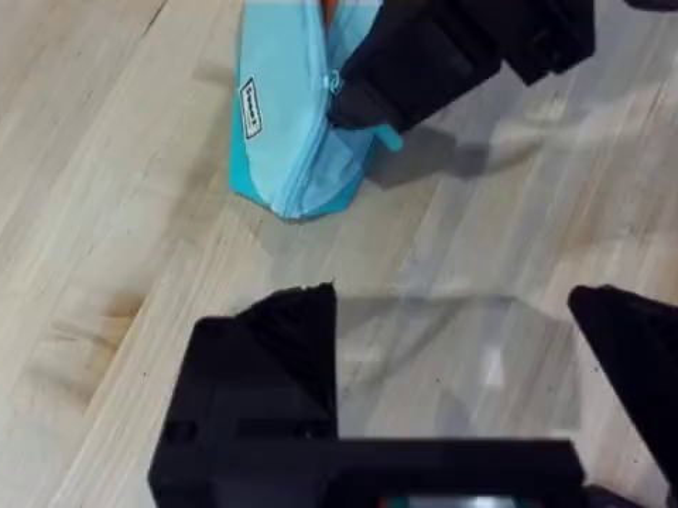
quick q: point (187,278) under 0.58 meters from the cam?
Yes
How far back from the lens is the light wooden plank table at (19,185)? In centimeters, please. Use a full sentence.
In this image, the depth of the light wooden plank table at (19,185) is roughly 33.9 centimeters.
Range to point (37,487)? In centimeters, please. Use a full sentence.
In this image, the depth of point (37,487) is roughly 30.4 centimeters.
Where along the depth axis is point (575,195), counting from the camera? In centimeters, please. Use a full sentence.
The depth of point (575,195) is 33.5 centimeters.
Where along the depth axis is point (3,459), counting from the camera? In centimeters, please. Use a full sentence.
From the lens, point (3,459) is about 30.7 centimeters away.
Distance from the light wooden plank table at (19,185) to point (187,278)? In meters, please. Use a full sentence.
In the real scene, point (187,278) and the light wooden plank table at (19,185) are separated by 0.130 meters, point to point.
